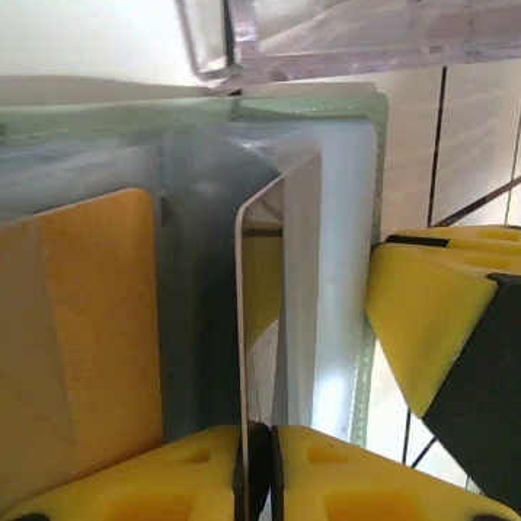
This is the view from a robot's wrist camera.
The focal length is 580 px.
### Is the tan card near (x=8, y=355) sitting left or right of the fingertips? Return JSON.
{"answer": "left"}

